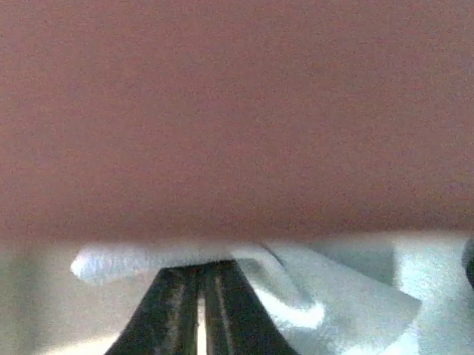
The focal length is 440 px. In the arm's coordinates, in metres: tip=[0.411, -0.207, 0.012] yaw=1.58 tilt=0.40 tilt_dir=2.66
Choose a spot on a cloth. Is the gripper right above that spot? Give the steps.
Cloth: pixel (339, 313)
Going straight down, the gripper lands at: (200, 271)
Error right in the picture ≈ 0.035 m
Error up in the picture ≈ -0.014 m
Picture right, in the arm's axes = (cos(yaw), sin(yaw)) = (cos(1.58), sin(1.58)) = (-0.009, 1.000)
Picture up, in the arm's axes = (-sin(yaw), cos(yaw)) = (-1.000, -0.009)
Move = error right · picture right + error up · picture up = 0.035 · (-0.009, 1.000) + (-0.014) · (-1.000, -0.009) = (0.014, 0.035) m
Goal = tip + move = (0.411, -0.207) + (0.014, 0.035) = (0.425, -0.172) m
Distance to move = √(0.014² + 0.035²) = 0.038 m
Lined up (within 0.02 m)? 0.038 ≥ 0.02, so no
